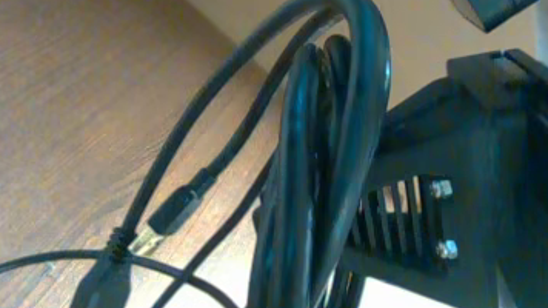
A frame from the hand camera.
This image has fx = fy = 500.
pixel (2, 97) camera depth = 0.509 m
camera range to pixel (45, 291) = 0.424 m
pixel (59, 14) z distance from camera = 0.631 m
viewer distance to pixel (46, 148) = 0.506 m
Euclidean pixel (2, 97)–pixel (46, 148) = 0.069 m
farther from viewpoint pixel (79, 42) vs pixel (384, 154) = Pixel (79, 42)
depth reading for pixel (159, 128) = 0.624 m
